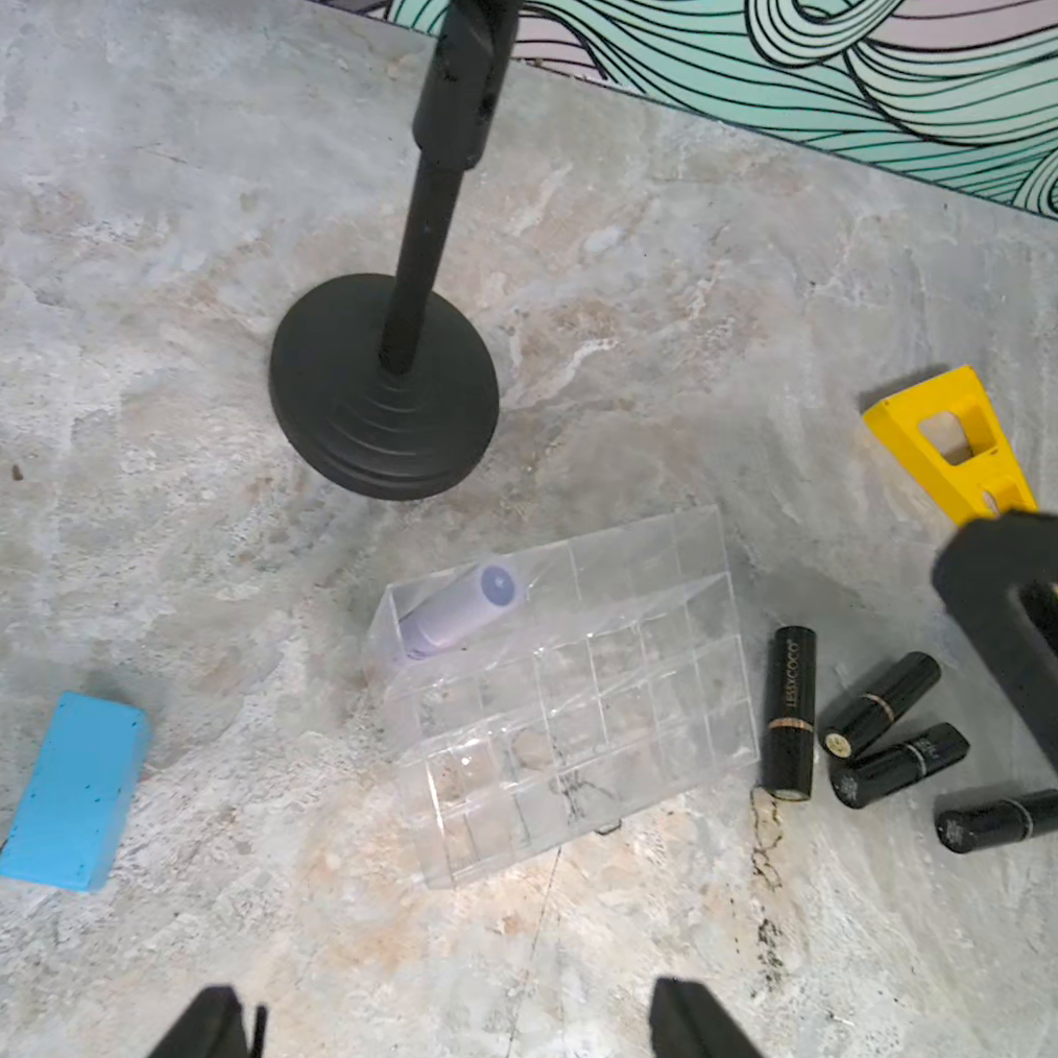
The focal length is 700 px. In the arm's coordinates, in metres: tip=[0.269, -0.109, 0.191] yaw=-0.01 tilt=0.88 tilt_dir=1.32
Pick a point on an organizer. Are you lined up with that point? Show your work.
Organizer: at (558, 703)
Where the gripper would land if lowered vertically: (315, 954)
Offset right in the image ≈ 0.103 m
Offset up in the image ≈ 0.096 m
Image right, in the arm's axes = (cos(yaw), sin(yaw)) = (cos(-0.01), sin(-0.01)) = (1.000, -0.010)
Image up, in the arm's axes = (-sin(yaw), cos(yaw)) = (0.010, 1.000)
Move = offset right × image right + offset up × image up = 0.103 × (1.000, -0.010) + 0.096 × (0.010, 1.000) = (0.104, 0.095) m
Goal = tip + move = (0.269, -0.109) + (0.104, 0.095) = (0.373, -0.014) m
Length of the move = √(0.104² + 0.095²) = 0.141 m
Lined up (within 0.02 m)? 0.141 ≥ 0.02, so no
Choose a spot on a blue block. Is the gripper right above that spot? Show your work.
Blue block: at (75, 790)
Where the gripper would land if lowered vertically: (315, 954)
Offset right in the image ≈ -0.084 m
Offset up in the image ≈ 0.048 m
Image right, in the arm's axes = (cos(yaw), sin(yaw)) = (cos(-0.01), sin(-0.01)) = (1.000, -0.010)
Image up, in the arm's axes = (-sin(yaw), cos(yaw)) = (0.010, 1.000)
Move = offset right × image right + offset up × image up = -0.084 × (1.000, -0.010) + 0.048 × (0.010, 1.000) = (-0.084, 0.049) m
Goal = tip + move = (0.269, -0.109) + (-0.084, 0.049) = (0.185, -0.060) m
Length of the move = √((-0.084)² + 0.049²) = 0.097 m
Lined up (within 0.02 m)? 0.097 ≥ 0.02, so no
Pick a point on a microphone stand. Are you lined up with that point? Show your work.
Microphone stand: at (385, 415)
Where the gripper would land if lowered vertically: (315, 954)
Offset right in the image ≈ 0.015 m
Offset up in the image ≈ 0.212 m
Image right, in the arm's axes = (cos(yaw), sin(yaw)) = (cos(-0.01), sin(-0.01)) = (1.000, -0.010)
Image up, in the arm's axes = (-sin(yaw), cos(yaw)) = (0.010, 1.000)
Move = offset right × image right + offset up × image up = 0.015 × (1.000, -0.010) + 0.212 × (0.010, 1.000) = (0.017, 0.212) m
Goal = tip + move = (0.269, -0.109) + (0.017, 0.212) = (0.286, 0.103) m
Length of the move = √(0.017² + 0.212²) = 0.213 m
Lined up (within 0.02 m)? 0.213 ≥ 0.02, so no
